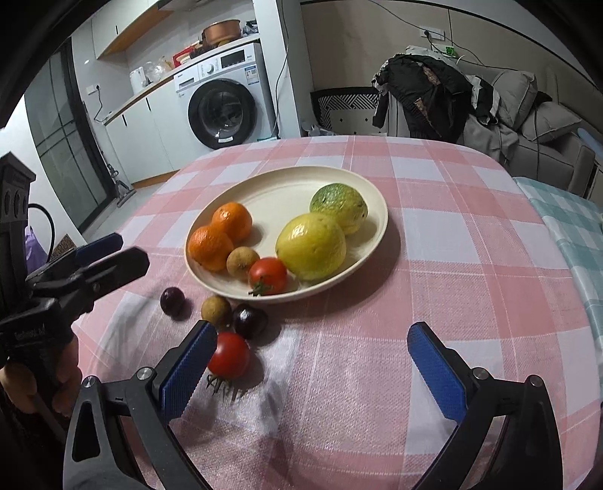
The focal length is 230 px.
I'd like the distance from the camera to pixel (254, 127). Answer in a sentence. In this image, the depth of pixel (254, 127) is roughly 136.0 cm.
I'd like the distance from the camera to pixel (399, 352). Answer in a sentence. In this image, the depth of pixel (399, 352) is roughly 14.6 cm.
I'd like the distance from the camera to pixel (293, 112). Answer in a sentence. In this image, the depth of pixel (293, 112) is roughly 130.8 cm.
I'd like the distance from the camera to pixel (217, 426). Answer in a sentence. In this image, the depth of pixel (217, 426) is roughly 12.0 cm.
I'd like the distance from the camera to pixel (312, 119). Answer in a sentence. In this image, the depth of pixel (312, 119) is roughly 179.8 cm.
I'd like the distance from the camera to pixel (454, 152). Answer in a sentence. In this image, the depth of pixel (454, 152) is roughly 37.2 cm.
